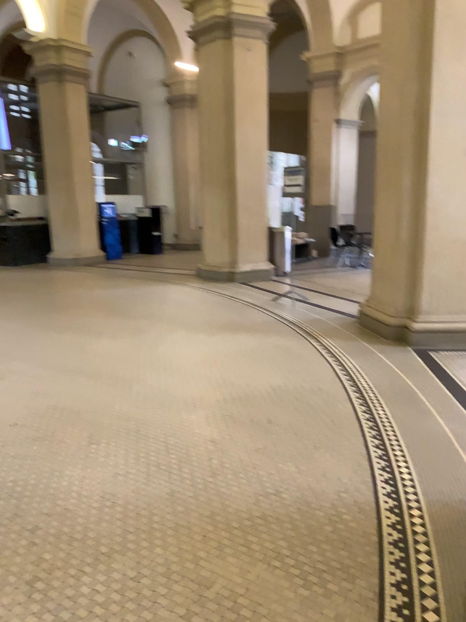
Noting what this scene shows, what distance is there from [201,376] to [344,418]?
1.27 metres

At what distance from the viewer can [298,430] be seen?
10.4ft

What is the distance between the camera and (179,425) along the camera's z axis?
10.7 ft

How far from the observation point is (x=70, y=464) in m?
2.80

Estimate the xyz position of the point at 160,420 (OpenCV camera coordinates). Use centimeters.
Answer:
(-48, 72, 334)

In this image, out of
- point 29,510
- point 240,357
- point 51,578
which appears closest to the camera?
point 51,578

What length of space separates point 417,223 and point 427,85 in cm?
120

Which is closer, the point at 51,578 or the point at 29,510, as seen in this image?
the point at 51,578

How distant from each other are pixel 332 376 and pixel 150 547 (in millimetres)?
2288

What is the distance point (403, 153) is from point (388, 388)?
2366 millimetres

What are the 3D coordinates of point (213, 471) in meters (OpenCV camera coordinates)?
(-0.11, 0.85, 2.71)

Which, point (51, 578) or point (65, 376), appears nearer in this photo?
point (51, 578)

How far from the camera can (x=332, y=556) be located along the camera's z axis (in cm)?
205

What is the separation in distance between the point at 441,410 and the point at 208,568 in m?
2.04

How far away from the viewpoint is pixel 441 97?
454 cm

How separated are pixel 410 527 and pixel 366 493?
0.29 meters

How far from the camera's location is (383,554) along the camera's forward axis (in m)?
2.06

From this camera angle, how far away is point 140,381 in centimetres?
403

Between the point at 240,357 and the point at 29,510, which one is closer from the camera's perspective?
the point at 29,510

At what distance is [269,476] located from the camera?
265 cm

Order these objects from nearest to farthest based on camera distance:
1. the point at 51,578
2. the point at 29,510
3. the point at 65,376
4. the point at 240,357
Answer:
the point at 51,578 < the point at 29,510 < the point at 65,376 < the point at 240,357

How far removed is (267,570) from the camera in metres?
1.98

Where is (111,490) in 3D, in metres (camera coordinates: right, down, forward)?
(-0.60, 0.89, 2.54)
